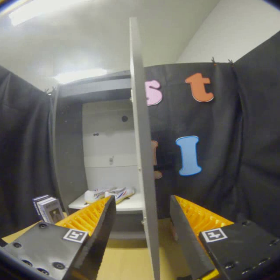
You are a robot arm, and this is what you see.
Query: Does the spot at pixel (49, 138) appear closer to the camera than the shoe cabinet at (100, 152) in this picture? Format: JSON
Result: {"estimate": false}
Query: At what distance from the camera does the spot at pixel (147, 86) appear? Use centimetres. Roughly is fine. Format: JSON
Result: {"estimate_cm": 102}
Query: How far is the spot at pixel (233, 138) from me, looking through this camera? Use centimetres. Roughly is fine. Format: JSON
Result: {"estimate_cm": 80}
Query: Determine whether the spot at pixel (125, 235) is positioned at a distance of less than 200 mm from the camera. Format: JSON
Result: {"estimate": false}
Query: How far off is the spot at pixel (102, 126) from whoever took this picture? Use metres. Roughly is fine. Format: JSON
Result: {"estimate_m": 0.81}
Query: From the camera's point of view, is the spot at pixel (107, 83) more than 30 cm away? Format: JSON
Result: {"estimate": true}
